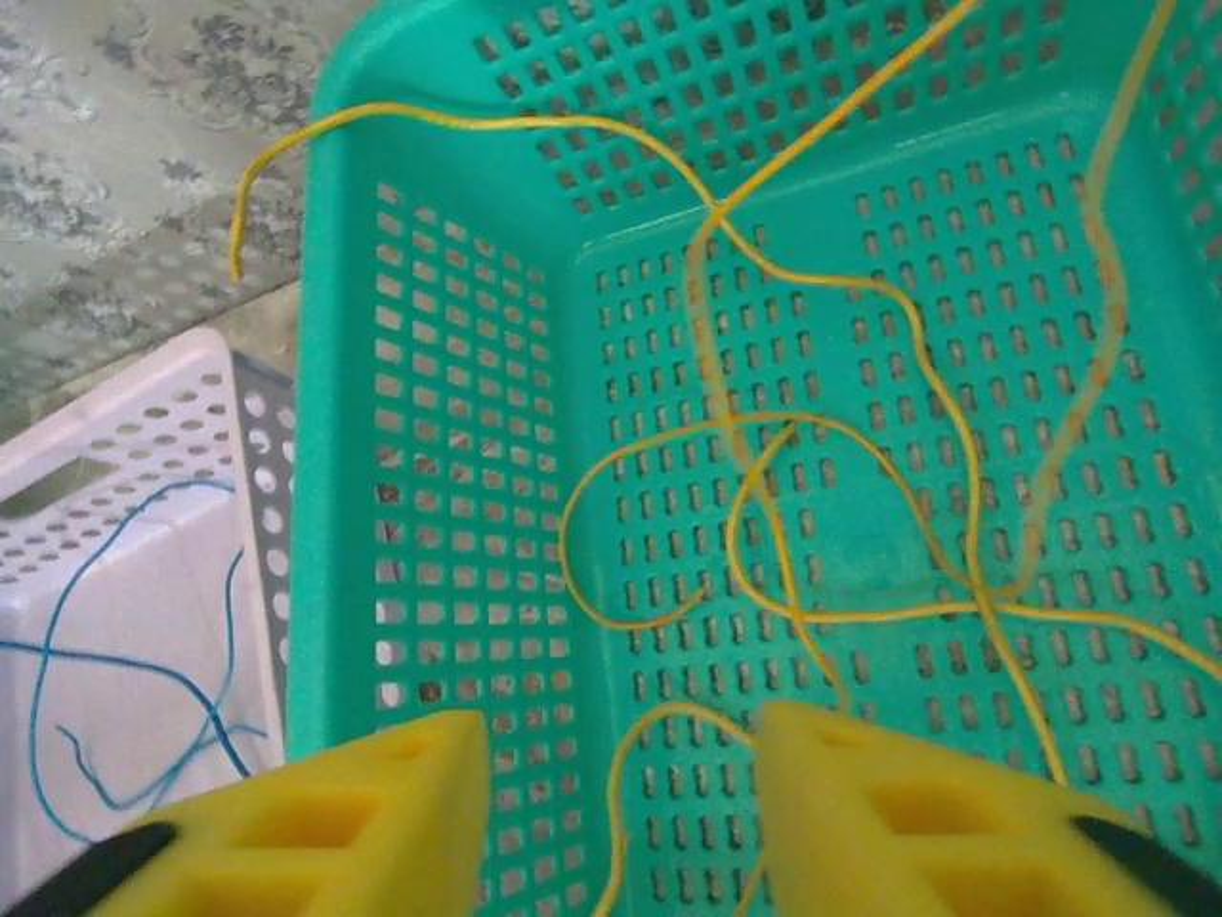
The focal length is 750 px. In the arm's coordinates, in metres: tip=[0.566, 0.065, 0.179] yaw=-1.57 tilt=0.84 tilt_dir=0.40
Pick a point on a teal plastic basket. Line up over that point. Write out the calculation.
Teal plastic basket: at (493, 329)
Where the gripper would land: (817, 713)
Gap right in the picture ≈ -0.088 m
Gap up in the picture ≈ 0.126 m
Picture right, in the arm's axes = (cos(yaw), sin(yaw)) = (cos(-1.57), sin(-1.57)) = (0.001, -1.000)
Picture up, in the arm's axes = (-sin(yaw), cos(yaw)) = (1.000, 0.001)
Move = gap right * picture right + gap up * picture up = -0.088 * (0.001, -1.000) + 0.126 * (1.000, 0.001) = (0.126, 0.088) m
Goal = tip + move = (0.566, 0.065) + (0.126, 0.088) = (0.692, 0.153) m
Distance to move = sqrt(0.126^2 + 0.088^2) = 0.154 m
Already lined up (within 0.02 m)? 0.154 >= 0.02, so no
